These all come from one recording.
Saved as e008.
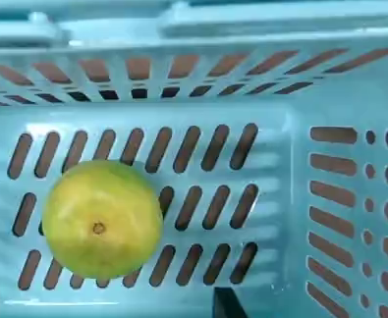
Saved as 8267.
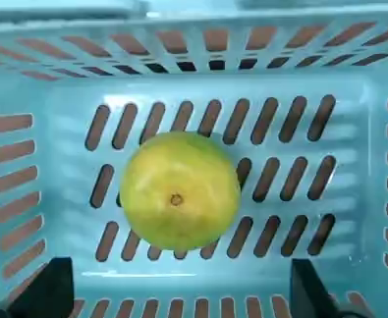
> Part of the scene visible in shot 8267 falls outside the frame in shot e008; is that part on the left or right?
Left.
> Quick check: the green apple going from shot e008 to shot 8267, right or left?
Right.
